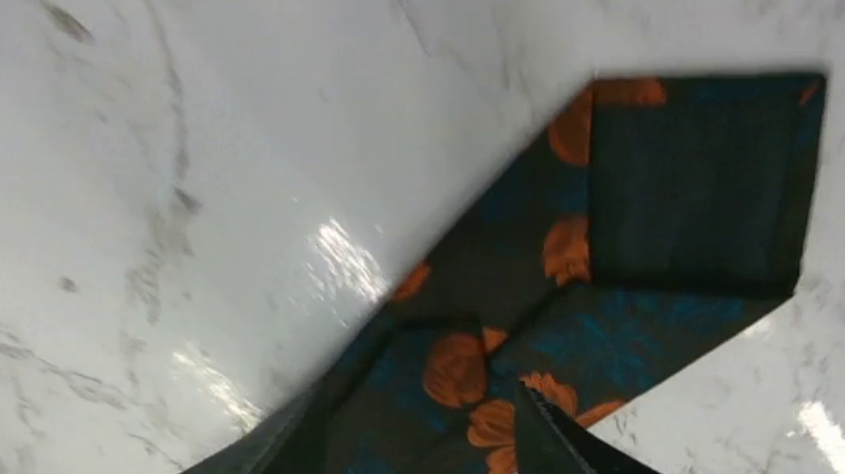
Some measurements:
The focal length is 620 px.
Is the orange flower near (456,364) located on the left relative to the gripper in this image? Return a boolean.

false

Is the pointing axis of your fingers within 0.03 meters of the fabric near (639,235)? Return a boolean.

false

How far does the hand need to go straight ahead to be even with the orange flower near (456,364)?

32 millimeters.

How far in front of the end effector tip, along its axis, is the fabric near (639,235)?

46 millimeters or so.

